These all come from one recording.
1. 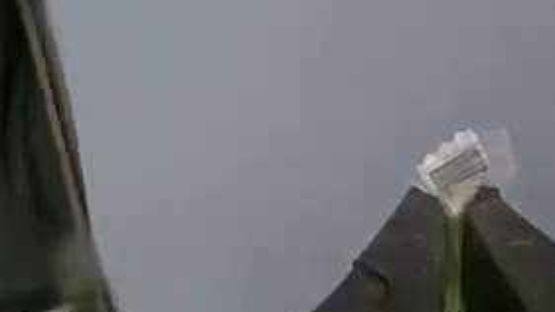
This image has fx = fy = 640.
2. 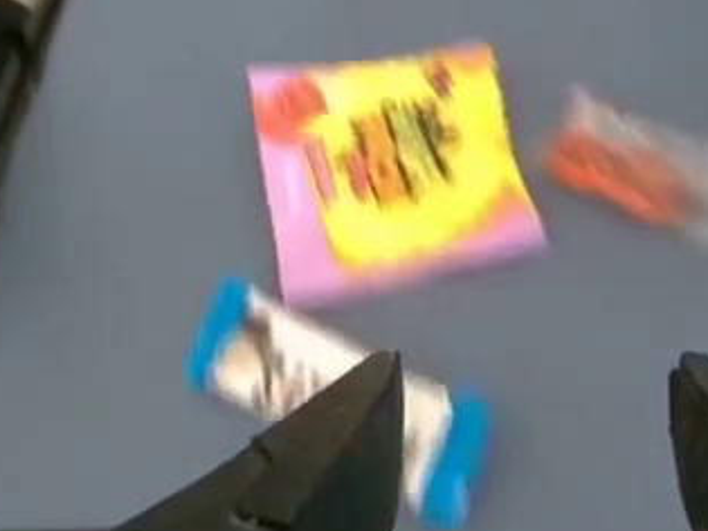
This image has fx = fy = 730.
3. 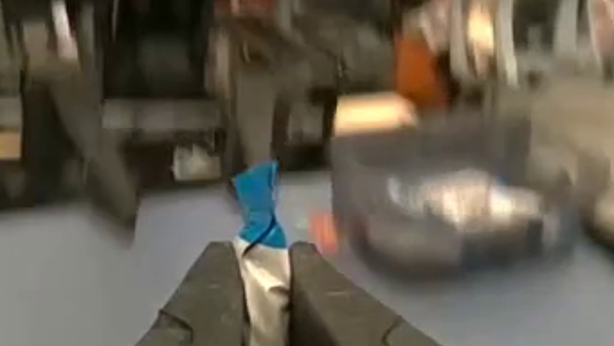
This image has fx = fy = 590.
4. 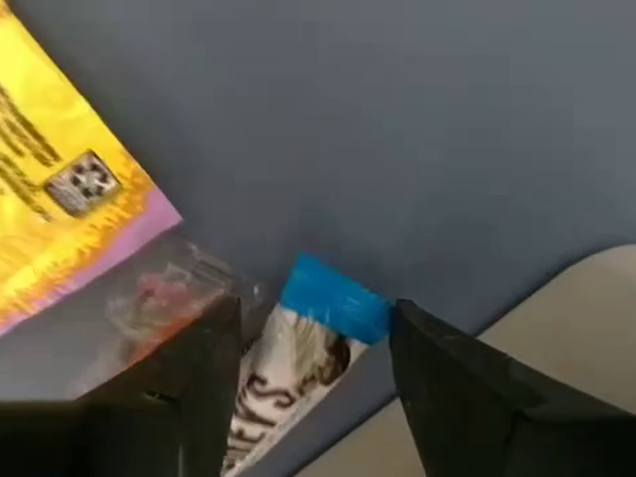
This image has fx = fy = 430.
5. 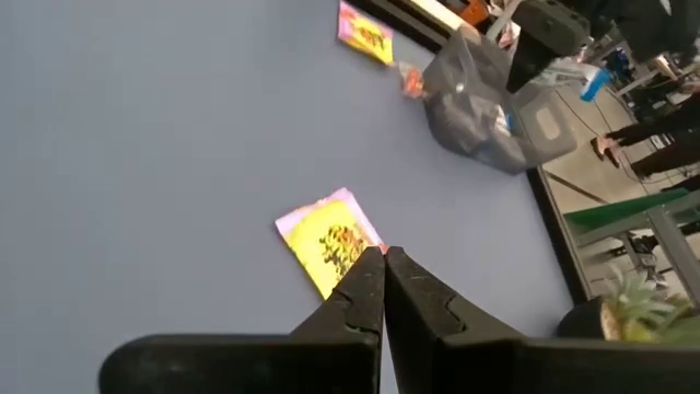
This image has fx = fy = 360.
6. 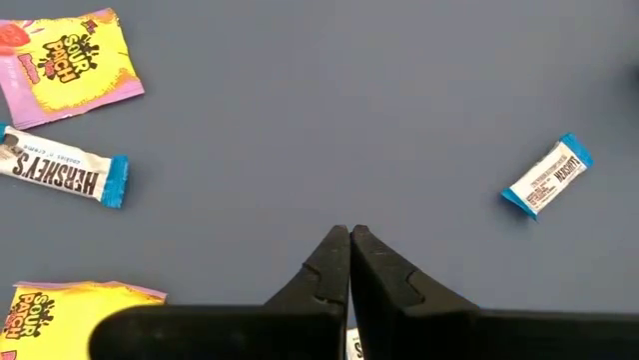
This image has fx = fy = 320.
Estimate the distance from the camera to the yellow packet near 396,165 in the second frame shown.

22.8 centimeters from the camera.

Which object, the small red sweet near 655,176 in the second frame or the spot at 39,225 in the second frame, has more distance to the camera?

The spot at 39,225 in the second frame is the farther one.

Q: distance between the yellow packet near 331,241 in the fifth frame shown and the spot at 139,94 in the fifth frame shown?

Estimated: 16.3 centimeters.

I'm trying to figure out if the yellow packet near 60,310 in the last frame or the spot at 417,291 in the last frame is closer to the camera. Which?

The spot at 417,291 in the last frame.

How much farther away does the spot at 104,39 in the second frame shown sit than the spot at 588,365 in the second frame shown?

Around 8.8 centimeters, I think.

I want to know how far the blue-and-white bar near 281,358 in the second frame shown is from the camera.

I'd estimate 20.7 centimeters.

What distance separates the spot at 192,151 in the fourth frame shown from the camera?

It's about 9.1 centimeters away.

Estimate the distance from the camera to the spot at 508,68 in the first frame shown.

Roughly 21.4 centimeters from the viewpoint.

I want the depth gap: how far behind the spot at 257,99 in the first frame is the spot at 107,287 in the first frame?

About 4.4 centimeters.

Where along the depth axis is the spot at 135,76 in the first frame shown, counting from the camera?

Around 31.1 centimeters.

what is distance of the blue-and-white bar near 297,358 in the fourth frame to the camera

10.1 centimeters or so.

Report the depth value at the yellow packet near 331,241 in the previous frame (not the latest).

Its depth is about 25.7 centimeters.

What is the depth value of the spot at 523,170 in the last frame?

It's 26.4 centimeters away.

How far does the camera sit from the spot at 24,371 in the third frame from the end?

Looks like 10.9 centimeters.

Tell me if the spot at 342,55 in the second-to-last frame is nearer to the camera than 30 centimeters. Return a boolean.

False

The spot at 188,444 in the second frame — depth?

Its depth is about 21.6 centimeters.

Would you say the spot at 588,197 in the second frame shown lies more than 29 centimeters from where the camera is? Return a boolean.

False

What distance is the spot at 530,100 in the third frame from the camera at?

That's 338.1 centimeters.

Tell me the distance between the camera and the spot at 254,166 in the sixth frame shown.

The camera is 22.9 centimeters from the spot at 254,166 in the sixth frame shown.

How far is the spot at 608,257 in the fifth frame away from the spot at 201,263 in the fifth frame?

Best guess: 306.6 centimeters.

